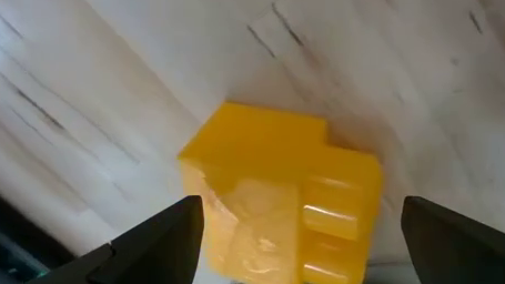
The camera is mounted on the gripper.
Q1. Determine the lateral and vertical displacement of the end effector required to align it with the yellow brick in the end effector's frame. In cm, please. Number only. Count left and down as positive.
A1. 0.8, -0.2

